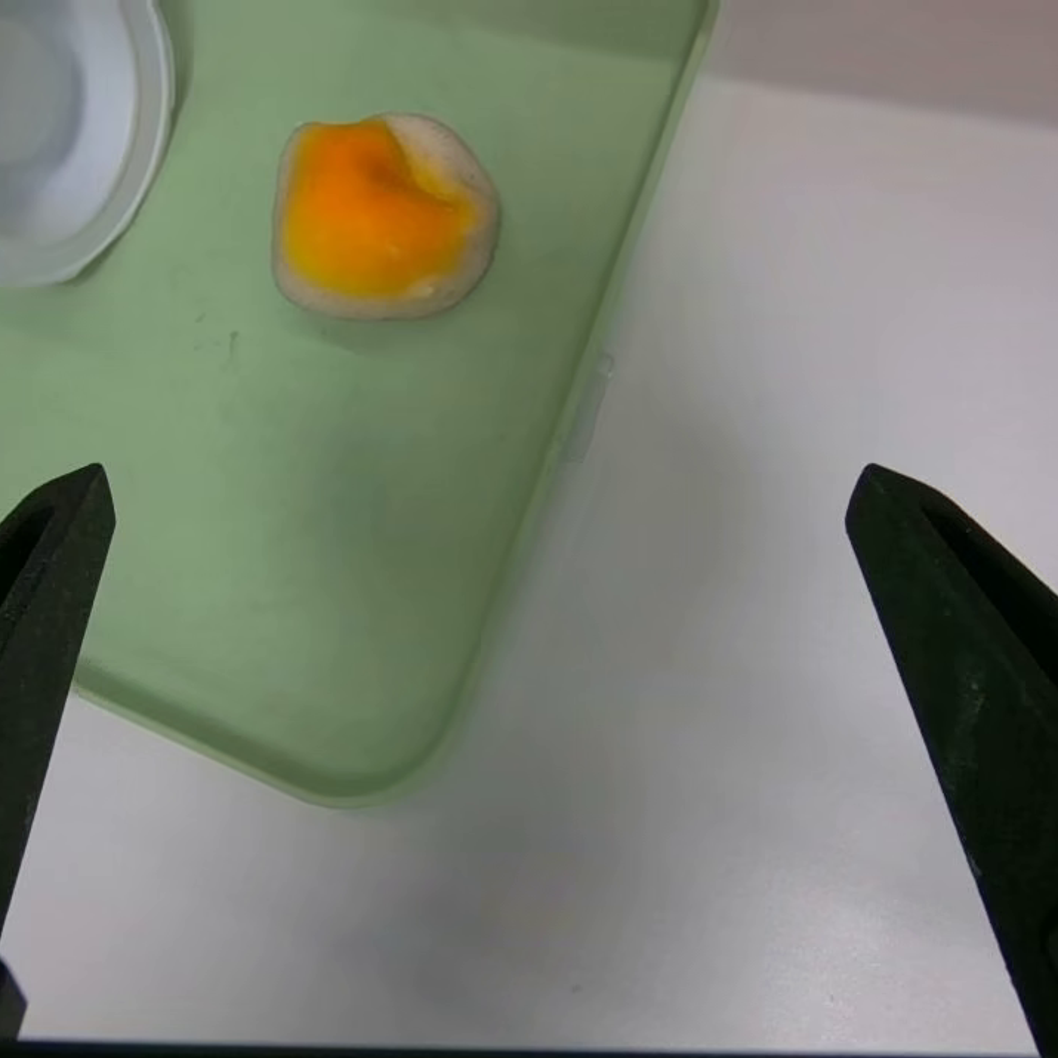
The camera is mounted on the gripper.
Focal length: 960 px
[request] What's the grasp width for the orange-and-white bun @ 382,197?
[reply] 5.9 centimeters
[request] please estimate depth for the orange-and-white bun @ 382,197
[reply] 24.3 centimeters
